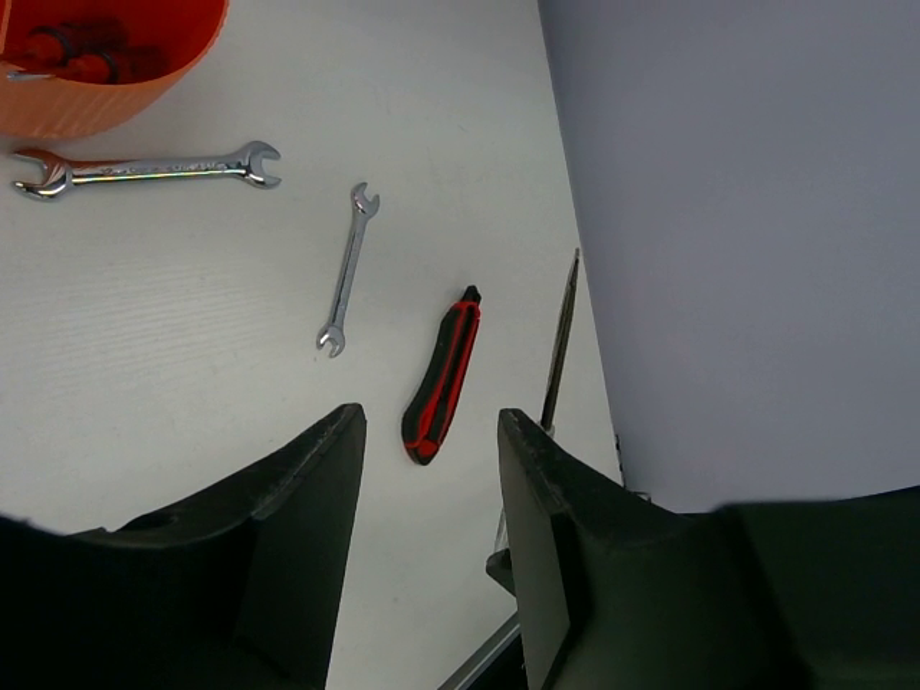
Question: After flipping this image so top swaps with bottom, is the orange tub at <52, 108> on the right or left?
a. right
b. left
Answer: b

Question: For the longest reach from an image edge to the orange tub at <52, 108>, should the arm enter from the right or left edge?
a. left
b. right
Answer: b

